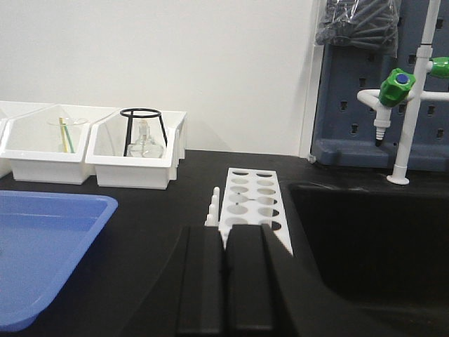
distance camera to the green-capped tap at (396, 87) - 50.7 cm
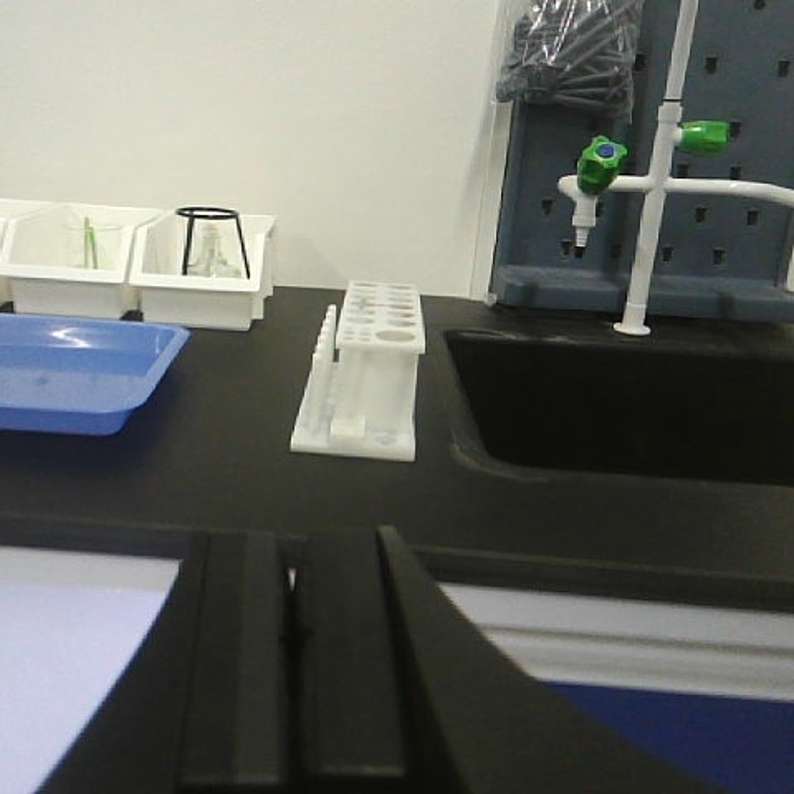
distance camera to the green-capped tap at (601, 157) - 81.8 cm
